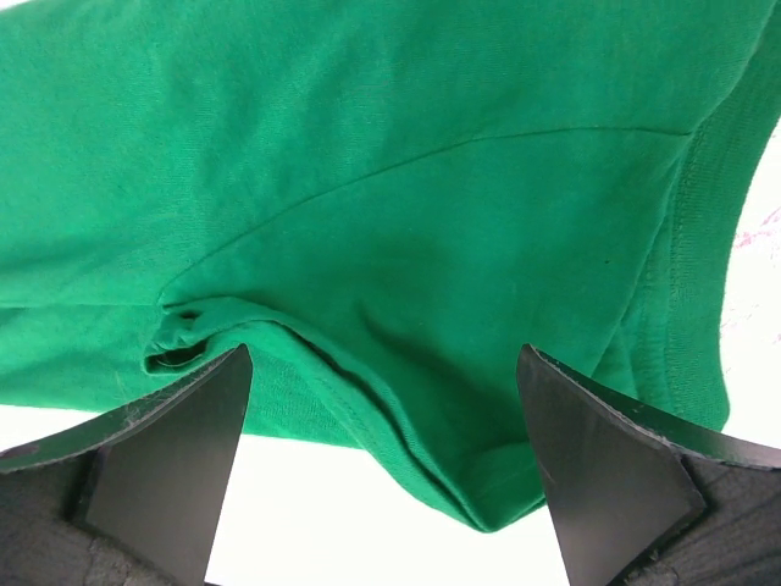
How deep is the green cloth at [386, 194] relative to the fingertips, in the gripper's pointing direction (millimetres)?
About 49 millimetres.
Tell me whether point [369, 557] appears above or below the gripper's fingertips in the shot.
Below.
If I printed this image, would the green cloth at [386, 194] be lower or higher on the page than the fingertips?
Higher.
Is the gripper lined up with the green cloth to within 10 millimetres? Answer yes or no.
No.
